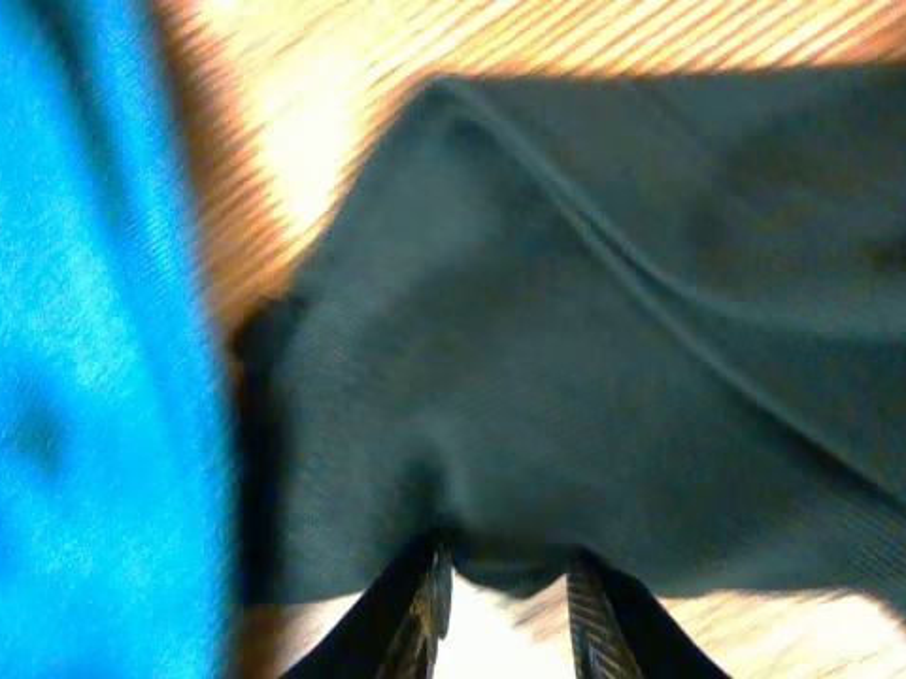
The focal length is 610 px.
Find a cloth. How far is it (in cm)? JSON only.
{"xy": [72, 500], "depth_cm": 9.9}
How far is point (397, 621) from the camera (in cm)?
6.3
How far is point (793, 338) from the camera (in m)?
0.09
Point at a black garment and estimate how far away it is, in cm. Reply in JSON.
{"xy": [693, 327], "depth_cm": 9.3}
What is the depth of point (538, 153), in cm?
9.1
